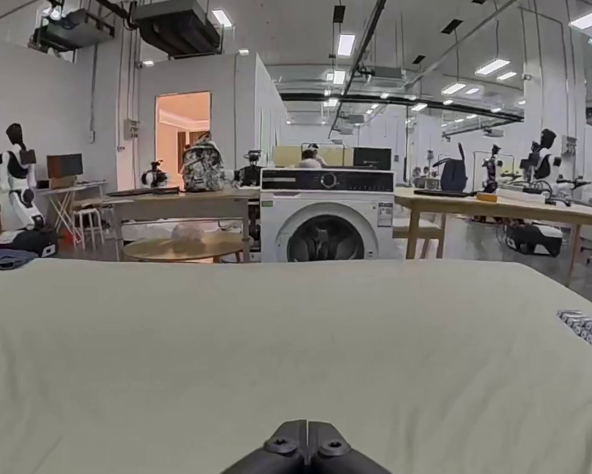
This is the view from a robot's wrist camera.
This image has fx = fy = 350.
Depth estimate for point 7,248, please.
294.1 centimeters
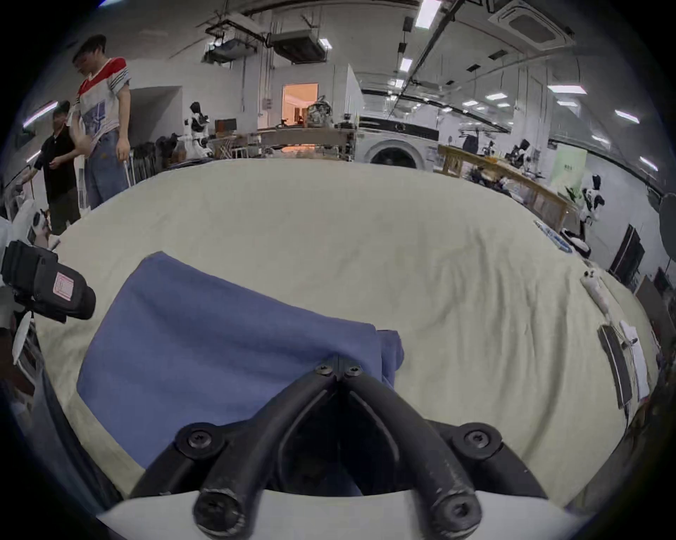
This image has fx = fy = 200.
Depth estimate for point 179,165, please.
77.5 centimeters
